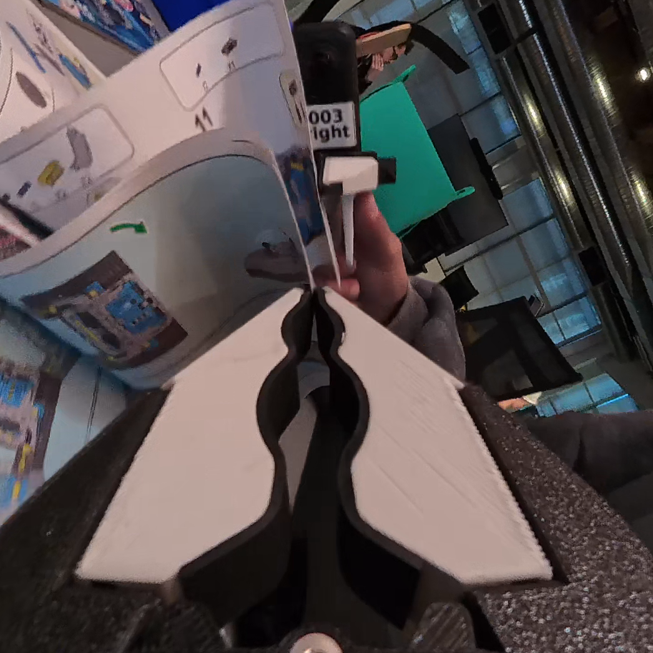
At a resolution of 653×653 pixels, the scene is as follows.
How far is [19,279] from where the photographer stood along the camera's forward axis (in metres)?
0.151

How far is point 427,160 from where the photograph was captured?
1478 mm

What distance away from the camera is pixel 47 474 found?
0.519ft

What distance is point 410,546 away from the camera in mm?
67

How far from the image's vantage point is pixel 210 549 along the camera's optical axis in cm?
6.5

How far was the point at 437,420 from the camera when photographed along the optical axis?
0.287 feet

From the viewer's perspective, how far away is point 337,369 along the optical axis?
104mm

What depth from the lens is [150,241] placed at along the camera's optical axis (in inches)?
5.86

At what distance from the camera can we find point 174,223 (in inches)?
5.80

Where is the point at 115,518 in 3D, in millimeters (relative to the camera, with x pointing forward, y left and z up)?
(70, 30, -27)
